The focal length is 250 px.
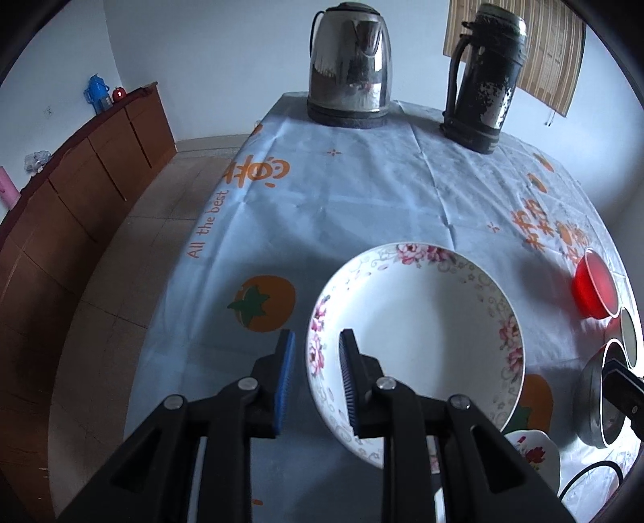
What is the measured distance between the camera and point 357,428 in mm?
65

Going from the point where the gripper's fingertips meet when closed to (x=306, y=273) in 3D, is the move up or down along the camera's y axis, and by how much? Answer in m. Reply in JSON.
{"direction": "up", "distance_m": 0.037}

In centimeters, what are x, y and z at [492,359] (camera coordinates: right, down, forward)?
(14.7, 6.9, 15.6)

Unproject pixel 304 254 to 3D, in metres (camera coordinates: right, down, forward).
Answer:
(-0.010, -0.020, 0.232)

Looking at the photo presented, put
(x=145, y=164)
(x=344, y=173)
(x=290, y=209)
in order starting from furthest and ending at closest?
(x=145, y=164) → (x=344, y=173) → (x=290, y=209)

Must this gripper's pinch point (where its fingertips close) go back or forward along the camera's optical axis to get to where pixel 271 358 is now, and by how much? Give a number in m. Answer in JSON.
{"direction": "back", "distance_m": 0.035}

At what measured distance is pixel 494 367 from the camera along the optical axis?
15.2 centimetres

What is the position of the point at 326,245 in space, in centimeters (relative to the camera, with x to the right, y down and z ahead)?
(1.1, -2.9, 23.7)

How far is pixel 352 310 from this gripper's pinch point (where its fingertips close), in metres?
0.058

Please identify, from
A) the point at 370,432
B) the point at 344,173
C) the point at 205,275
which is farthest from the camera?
the point at 344,173

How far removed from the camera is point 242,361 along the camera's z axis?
179 mm

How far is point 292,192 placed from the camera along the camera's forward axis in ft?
0.917

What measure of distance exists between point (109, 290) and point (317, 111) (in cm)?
152.8

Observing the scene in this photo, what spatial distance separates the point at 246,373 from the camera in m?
0.174

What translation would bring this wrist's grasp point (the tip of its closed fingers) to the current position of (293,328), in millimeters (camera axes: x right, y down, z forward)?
(-17, 7, 63)

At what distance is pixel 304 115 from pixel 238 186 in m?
0.247

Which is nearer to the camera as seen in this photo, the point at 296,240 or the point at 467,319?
the point at 467,319

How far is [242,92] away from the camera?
4.642ft

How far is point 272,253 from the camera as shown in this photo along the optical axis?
23.3 cm

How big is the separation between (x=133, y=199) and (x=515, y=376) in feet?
7.198

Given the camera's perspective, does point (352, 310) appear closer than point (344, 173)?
Yes

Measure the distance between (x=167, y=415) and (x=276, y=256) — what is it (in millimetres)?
185

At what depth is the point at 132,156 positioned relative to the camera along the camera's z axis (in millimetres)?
1339

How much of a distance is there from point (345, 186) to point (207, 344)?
9.13 inches

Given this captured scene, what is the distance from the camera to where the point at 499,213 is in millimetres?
273

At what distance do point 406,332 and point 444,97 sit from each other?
1.804m

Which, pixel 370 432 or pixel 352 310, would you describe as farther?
pixel 352 310
